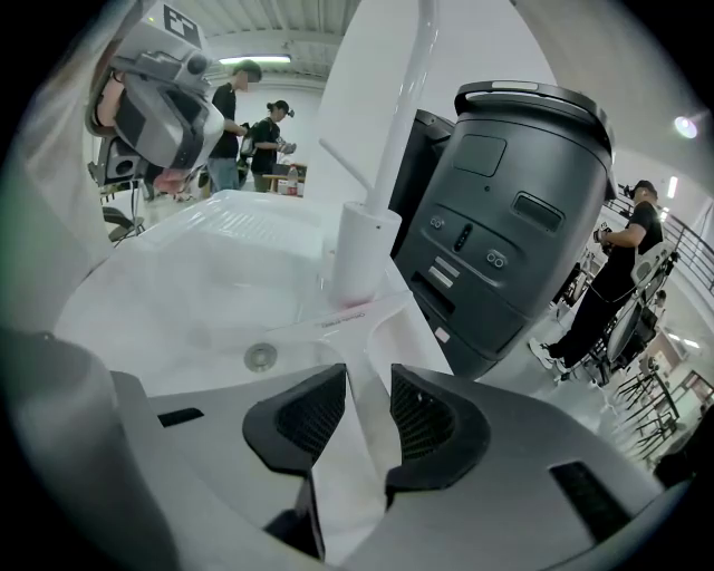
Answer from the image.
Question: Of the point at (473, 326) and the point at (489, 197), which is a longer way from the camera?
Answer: point at (473, 326)

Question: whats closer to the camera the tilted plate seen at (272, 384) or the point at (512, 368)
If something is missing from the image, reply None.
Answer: None

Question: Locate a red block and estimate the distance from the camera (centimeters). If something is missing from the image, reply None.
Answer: None

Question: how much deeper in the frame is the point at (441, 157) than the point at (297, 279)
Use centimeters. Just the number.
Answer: 14

